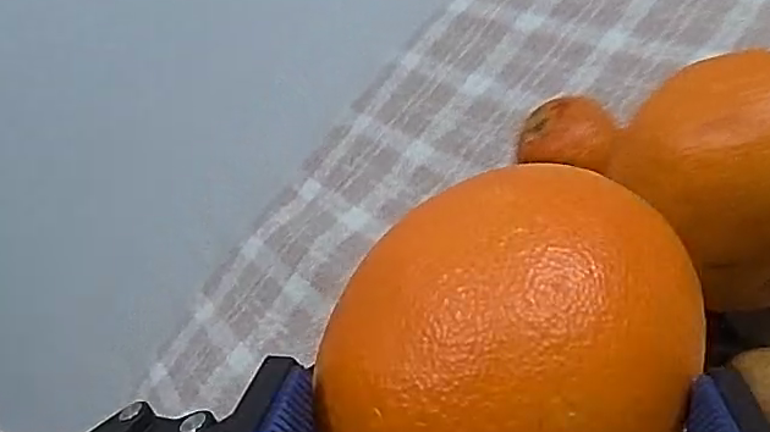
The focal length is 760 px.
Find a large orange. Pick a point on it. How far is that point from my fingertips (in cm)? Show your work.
Where the fingertips would meet: pixel (499, 394), depth ≈ 12.9 cm
Large orange: pixel (517, 338), depth ≈ 10.6 cm
Ahead = object depth − fingertip depth = 10.6 − 12.9 = -2.3 cm
Right of the fingertips ≈ 0.2 cm
Down from the fingertips ≈ -1.5 cm
Straight-line distance = √(ahead² + right² + down²) = √((-2.3)² + 0.2² + (-1.5)²) = 2.8 cm
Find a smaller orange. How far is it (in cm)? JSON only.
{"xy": [571, 128], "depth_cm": 24.1}
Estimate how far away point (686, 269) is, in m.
0.123
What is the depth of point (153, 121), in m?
0.319
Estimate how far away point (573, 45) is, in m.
0.312
